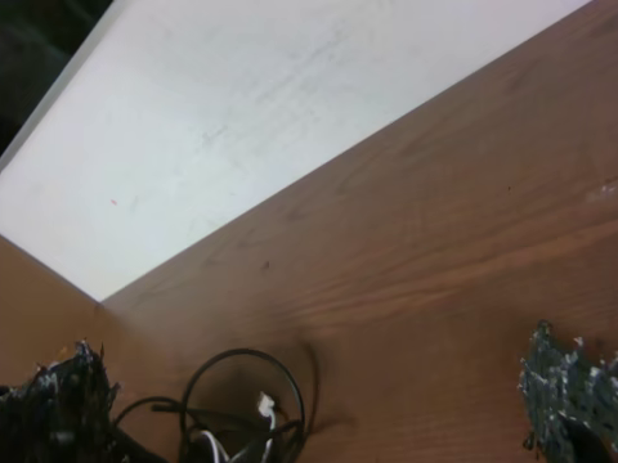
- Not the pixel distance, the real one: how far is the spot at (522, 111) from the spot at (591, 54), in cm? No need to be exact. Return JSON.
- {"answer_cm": 8}
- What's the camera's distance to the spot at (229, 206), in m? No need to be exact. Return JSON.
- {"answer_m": 0.76}
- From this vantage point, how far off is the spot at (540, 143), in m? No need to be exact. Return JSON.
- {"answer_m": 0.36}
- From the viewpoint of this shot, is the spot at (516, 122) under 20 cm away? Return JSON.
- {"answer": false}
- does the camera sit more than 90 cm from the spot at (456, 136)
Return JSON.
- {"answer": false}
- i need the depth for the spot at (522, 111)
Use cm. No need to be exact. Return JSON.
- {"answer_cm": 41}
